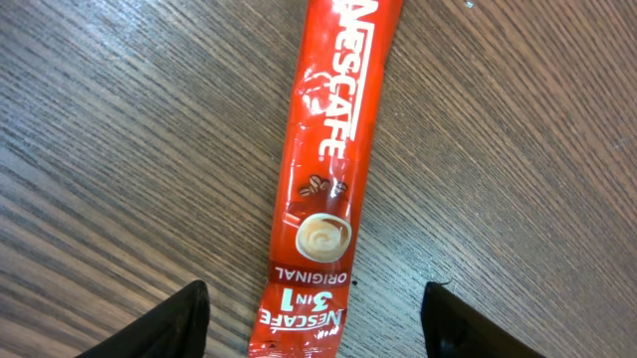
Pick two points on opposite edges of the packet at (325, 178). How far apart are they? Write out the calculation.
True size ≈ 2.7 cm
Endpoints: (281, 170), (364, 185)
Size in pixels = √((364 − 281)² + (185 − 170)²) = 84 px
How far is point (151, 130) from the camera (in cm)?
9.7
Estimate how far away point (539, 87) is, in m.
0.125
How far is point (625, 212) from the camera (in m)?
0.146
